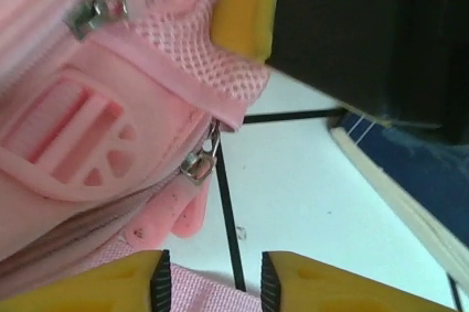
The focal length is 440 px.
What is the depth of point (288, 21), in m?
0.121
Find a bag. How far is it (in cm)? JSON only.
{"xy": [19, 142], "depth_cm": 11.5}
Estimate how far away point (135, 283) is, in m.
0.074
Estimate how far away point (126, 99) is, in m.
0.131
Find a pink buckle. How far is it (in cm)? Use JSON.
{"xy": [68, 146], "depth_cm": 11.9}
